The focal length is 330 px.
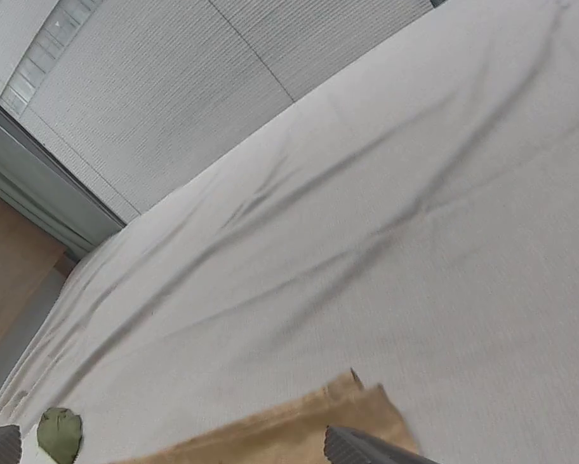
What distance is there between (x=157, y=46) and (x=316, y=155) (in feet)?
2.31

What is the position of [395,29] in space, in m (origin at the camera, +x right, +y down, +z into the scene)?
(0.341, -0.580, 0.924)

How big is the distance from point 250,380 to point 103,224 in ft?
3.56

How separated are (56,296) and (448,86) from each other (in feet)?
4.43

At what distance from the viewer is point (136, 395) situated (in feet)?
1.12

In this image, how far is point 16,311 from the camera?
2.690 ft

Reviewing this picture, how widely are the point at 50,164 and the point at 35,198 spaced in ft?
0.46

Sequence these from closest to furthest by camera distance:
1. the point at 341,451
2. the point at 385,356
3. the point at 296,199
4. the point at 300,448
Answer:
the point at 341,451 → the point at 300,448 → the point at 385,356 → the point at 296,199

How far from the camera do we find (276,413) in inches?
9.24

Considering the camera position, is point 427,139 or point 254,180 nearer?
point 427,139

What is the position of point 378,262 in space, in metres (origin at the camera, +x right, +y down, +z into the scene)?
(0.080, 0.025, 0.303)

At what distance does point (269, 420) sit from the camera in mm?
231

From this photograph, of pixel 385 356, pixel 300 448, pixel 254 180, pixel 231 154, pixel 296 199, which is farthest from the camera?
pixel 231 154

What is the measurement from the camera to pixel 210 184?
80.9cm

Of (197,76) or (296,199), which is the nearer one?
(296,199)

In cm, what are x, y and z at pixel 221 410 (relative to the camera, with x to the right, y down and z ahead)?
(-5.3, 15.8, 26.5)

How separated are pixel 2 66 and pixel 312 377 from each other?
138.6 centimetres

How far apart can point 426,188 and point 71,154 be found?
1188 millimetres

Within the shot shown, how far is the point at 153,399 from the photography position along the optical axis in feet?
1.05

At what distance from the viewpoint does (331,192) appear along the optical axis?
1.413 ft

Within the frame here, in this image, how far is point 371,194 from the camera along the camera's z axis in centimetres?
38.1

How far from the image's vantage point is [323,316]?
0.29m

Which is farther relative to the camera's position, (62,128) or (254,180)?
(62,128)
